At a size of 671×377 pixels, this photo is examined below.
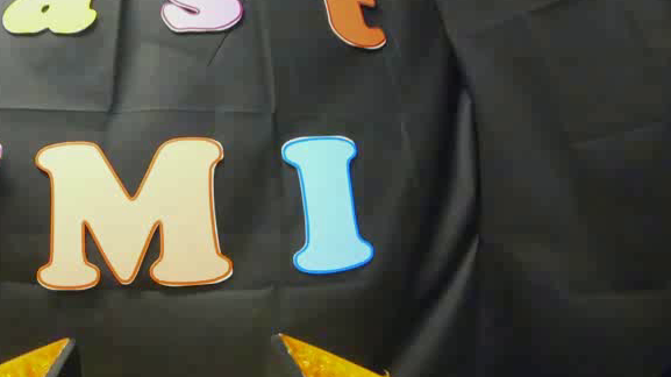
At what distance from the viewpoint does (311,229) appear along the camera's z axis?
728mm

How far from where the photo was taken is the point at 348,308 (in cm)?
74.0

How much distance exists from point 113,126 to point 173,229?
25.8cm

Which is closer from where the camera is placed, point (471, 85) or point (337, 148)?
point (337, 148)

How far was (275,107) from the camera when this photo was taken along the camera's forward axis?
2.506ft

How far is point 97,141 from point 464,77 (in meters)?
0.973

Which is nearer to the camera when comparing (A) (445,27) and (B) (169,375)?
(B) (169,375)

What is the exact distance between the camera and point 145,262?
23.32 inches

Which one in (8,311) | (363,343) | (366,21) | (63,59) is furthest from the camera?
(366,21)

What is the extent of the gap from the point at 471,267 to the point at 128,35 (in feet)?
3.285

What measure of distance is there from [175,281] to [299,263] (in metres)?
0.237

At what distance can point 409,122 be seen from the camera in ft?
2.931

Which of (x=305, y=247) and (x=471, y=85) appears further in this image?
(x=471, y=85)

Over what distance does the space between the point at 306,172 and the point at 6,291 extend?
64.8cm

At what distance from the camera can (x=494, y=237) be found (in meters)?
0.856

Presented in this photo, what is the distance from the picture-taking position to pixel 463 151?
3.057 feet

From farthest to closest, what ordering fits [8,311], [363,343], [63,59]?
[363,343], [63,59], [8,311]

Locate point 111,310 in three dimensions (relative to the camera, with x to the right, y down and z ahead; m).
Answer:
(-0.384, 0.261, 0.554)

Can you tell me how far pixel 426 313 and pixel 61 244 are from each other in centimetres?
79.5

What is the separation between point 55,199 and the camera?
0.527 meters

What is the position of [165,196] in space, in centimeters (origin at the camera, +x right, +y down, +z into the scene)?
(-30.3, 1.7, 62.2)

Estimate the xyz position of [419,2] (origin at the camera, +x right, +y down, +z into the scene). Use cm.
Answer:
(34.1, -66.1, 109.4)

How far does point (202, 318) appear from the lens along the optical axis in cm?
61.9
